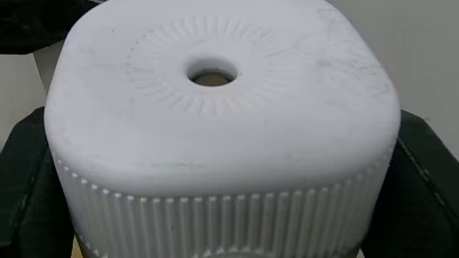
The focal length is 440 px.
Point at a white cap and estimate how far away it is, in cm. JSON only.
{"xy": [221, 201], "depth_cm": 6.0}
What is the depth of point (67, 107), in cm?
6.7
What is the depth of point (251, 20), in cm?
8.4
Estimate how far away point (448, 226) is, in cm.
6.0
